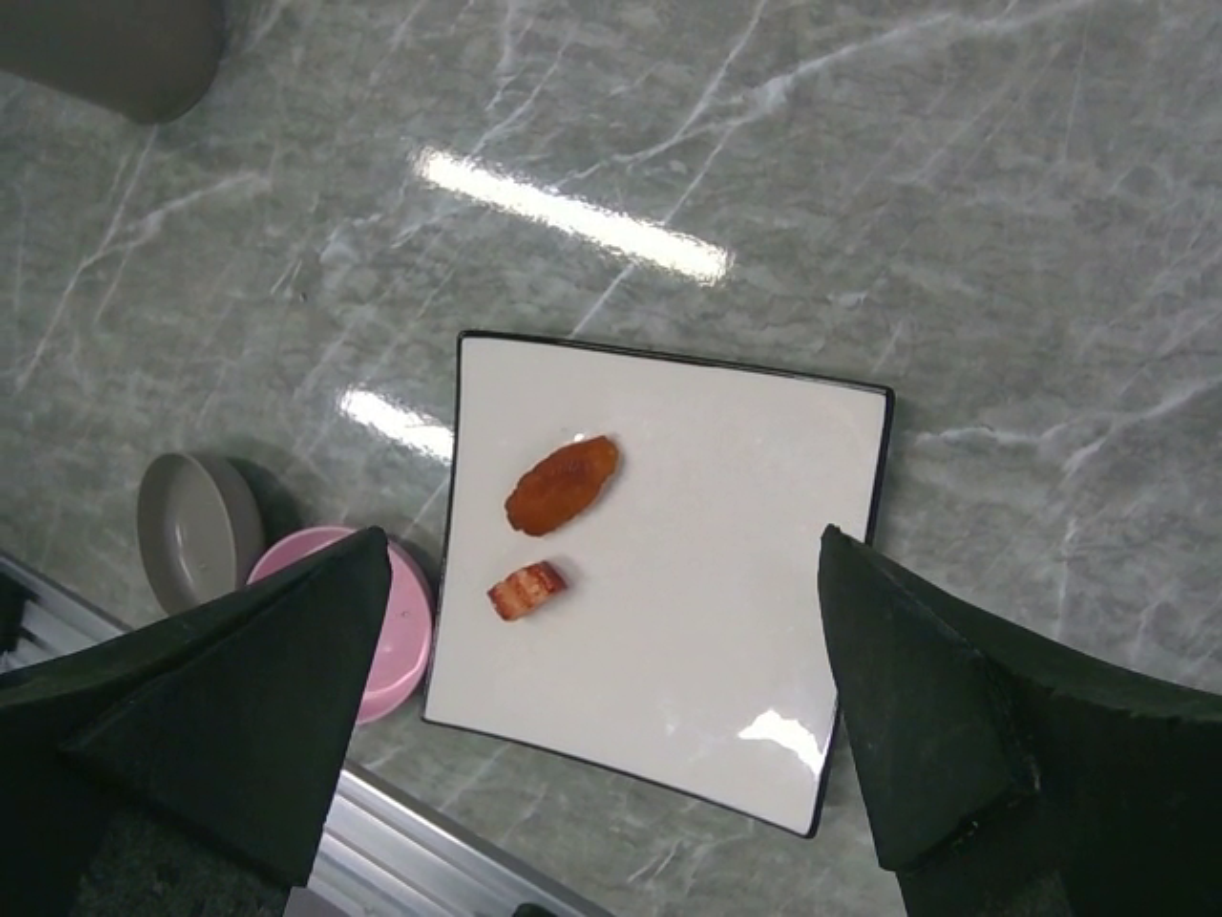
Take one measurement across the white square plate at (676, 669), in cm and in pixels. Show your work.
Physical span ≈ 21.3 cm
Edges: (615, 769), (678, 357)
Span in pixels = √((678 − 615)² + (769 − 357)²) = 417 px
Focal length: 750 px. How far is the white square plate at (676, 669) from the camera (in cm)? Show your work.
Distance = focal length × physical span / span in pixels = 750 × 21.3 / 417 = 38.3 cm
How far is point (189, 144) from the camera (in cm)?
45.1
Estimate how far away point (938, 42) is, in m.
0.329
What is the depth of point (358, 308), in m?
0.427
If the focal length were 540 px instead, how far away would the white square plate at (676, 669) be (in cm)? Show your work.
Distance = focal length × physical span / span in pixels = 540 × 21.3 / 417 = 27.6 cm
